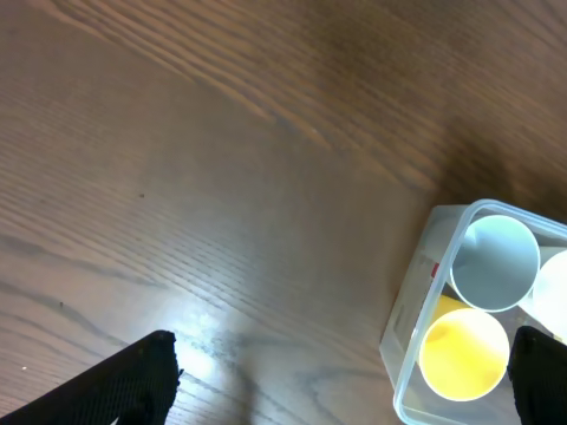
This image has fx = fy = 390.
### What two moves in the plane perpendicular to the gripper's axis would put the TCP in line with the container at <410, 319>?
6.1 cm to the right, then 14.6 cm down

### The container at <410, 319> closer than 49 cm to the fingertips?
yes

